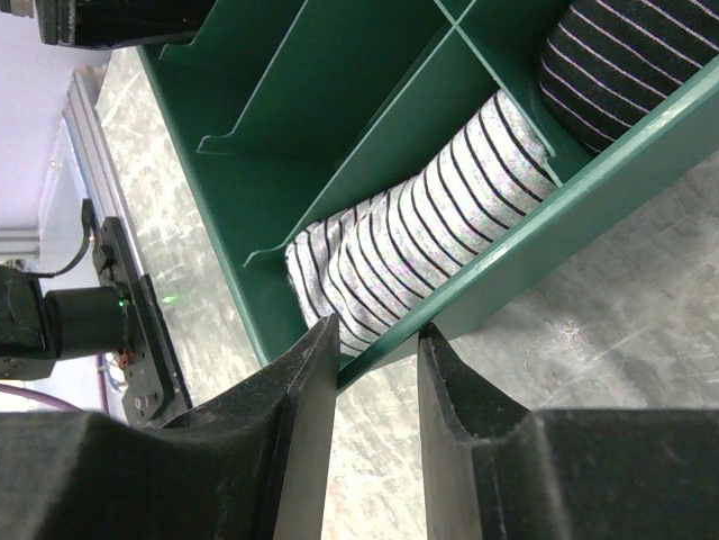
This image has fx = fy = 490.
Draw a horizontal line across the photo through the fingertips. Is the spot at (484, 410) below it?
Yes.
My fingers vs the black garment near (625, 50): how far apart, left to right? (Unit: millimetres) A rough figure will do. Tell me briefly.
That's 64 mm to the right.
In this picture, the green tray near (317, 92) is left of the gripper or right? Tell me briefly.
Confirmed: left.
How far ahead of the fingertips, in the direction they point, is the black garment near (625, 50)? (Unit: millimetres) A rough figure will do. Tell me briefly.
The black garment near (625, 50): 40 mm.
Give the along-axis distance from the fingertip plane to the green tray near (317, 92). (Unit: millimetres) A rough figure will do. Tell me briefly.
111 mm in the pointing direction.
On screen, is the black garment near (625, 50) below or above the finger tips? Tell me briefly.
The black garment near (625, 50) appears above the finger tips in the picture.
